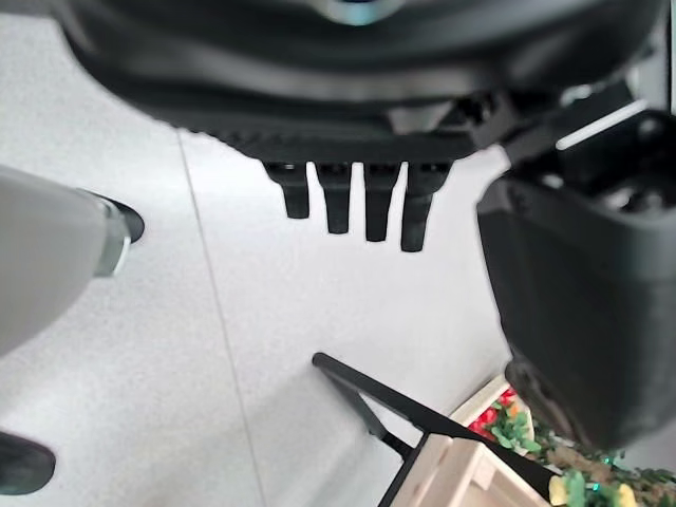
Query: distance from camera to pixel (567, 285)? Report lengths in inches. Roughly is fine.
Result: 3
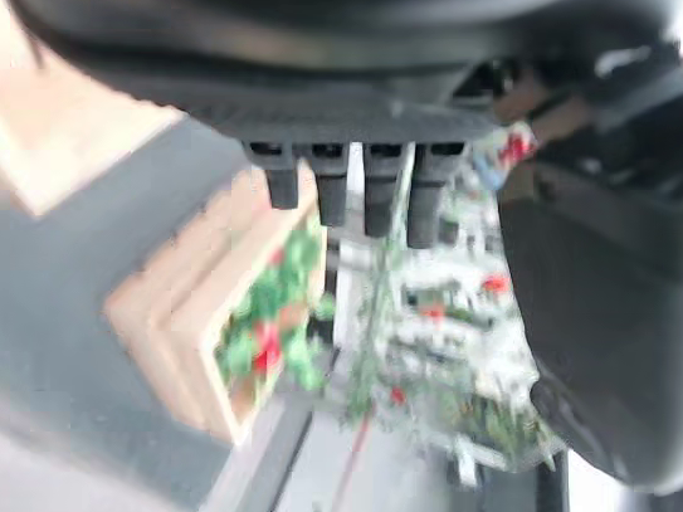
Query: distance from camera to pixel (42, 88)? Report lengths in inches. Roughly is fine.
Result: 11
